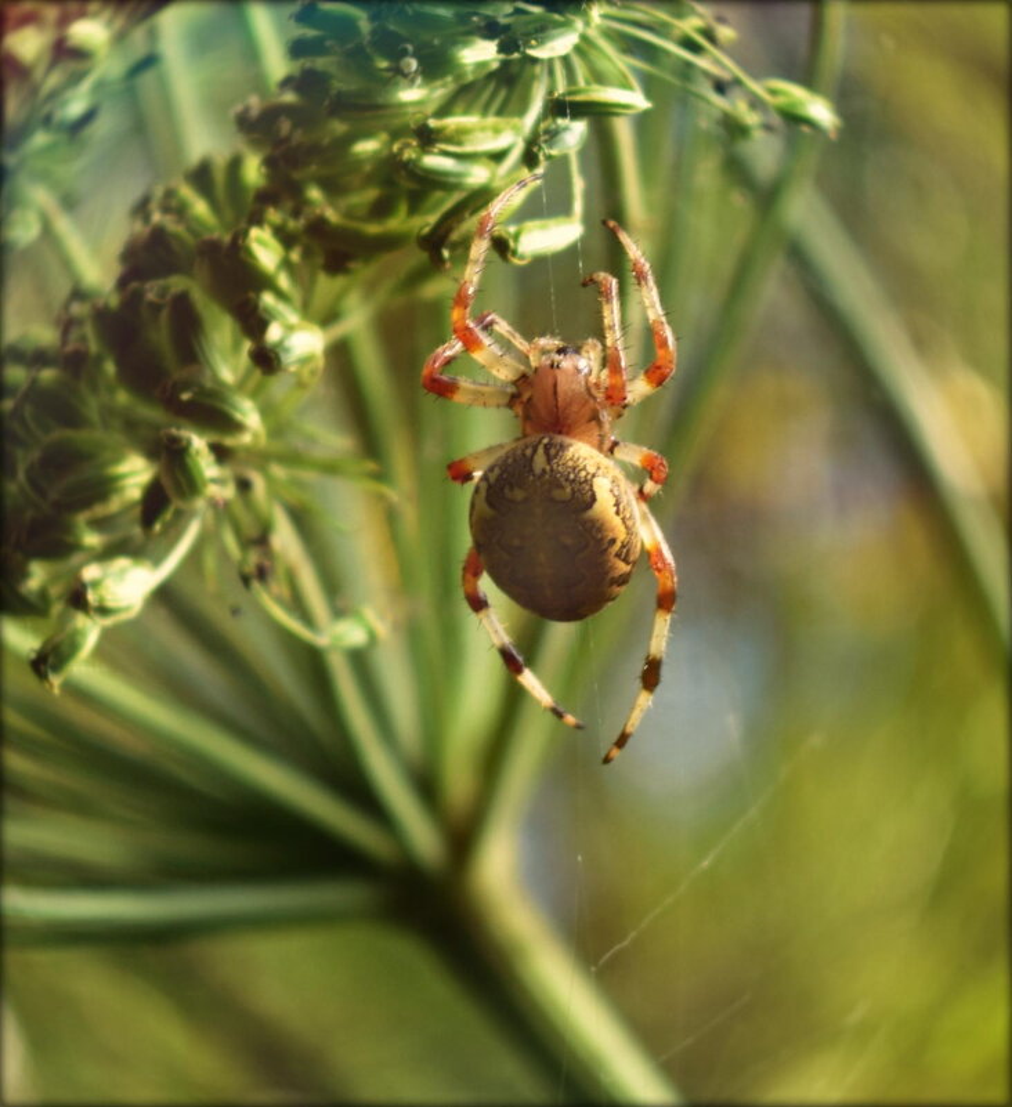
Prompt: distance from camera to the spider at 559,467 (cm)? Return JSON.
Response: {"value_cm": 11.6}

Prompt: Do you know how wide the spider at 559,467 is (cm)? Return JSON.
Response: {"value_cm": 1.1}

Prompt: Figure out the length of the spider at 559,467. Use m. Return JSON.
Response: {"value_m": 0.030}

